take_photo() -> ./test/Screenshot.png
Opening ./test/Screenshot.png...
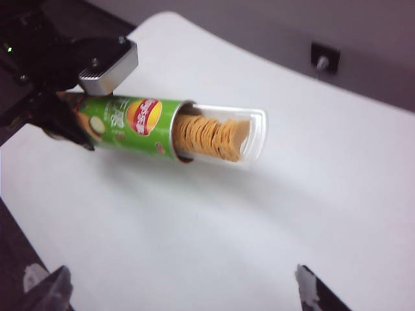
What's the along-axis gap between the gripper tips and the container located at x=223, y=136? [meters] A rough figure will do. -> approximately 0.17 m
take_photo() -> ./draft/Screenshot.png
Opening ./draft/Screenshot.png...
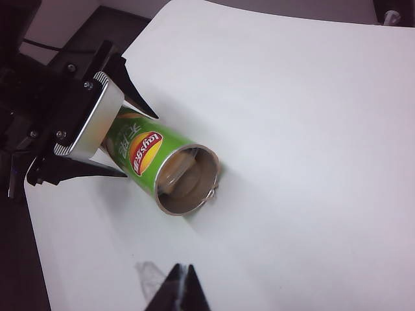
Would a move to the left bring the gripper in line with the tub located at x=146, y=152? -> yes
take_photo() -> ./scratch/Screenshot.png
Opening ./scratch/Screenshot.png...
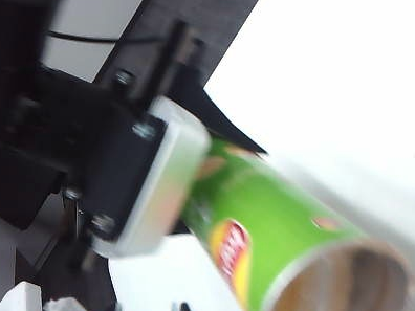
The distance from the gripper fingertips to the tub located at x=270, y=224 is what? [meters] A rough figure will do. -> approximately 0.13 m
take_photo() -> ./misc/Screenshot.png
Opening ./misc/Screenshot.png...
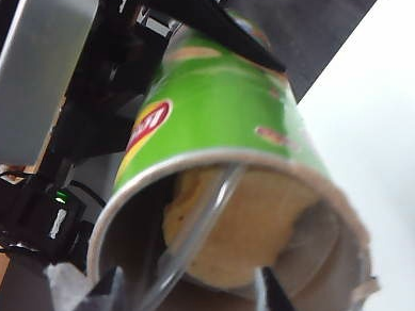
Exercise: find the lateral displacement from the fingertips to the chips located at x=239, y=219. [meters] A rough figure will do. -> 0.01 m to the right
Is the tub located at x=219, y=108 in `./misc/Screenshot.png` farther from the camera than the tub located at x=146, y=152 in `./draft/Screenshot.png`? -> no
